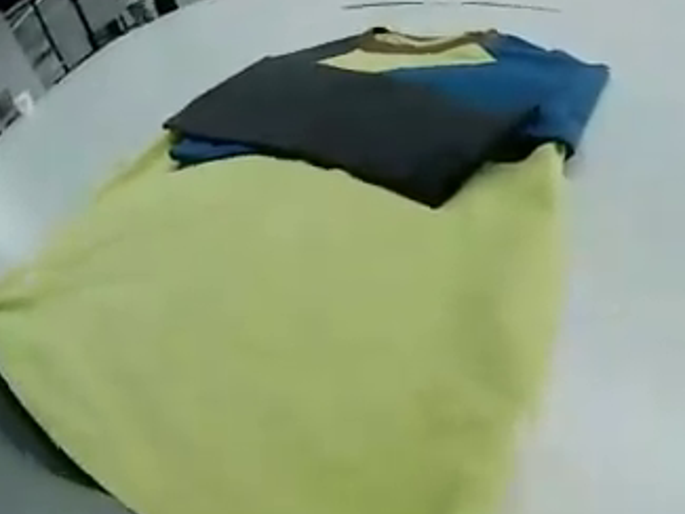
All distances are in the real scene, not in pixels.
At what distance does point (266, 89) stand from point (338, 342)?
26.7 cm

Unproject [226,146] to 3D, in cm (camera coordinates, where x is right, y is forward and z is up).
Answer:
(-8.3, 30.4, 8.1)

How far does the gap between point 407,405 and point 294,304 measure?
2.53 inches

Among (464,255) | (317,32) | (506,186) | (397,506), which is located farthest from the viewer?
(317,32)

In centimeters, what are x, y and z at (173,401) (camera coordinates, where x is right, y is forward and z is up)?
(-6.8, 16.0, -5.2)

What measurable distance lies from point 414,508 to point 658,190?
19.3 centimetres

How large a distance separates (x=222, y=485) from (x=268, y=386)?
0.039 metres

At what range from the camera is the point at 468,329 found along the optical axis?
0.481ft

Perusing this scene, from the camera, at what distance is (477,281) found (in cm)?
16.0

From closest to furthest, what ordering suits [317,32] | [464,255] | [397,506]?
[397,506] < [464,255] < [317,32]

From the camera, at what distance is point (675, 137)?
214mm

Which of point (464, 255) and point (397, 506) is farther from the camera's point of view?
point (464, 255)

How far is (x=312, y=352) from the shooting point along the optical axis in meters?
0.158

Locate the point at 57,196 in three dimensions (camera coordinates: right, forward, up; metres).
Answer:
(-0.305, 0.407, 0.085)

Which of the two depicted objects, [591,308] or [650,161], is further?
[650,161]

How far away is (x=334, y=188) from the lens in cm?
22.2

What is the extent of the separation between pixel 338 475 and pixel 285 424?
0.026 meters

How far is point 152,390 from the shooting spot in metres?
0.166

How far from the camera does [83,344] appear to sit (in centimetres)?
19.5

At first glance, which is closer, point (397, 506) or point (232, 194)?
point (397, 506)

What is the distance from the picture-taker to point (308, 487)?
0.123 m

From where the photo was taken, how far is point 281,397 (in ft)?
0.487

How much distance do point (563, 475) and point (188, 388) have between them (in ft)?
0.458
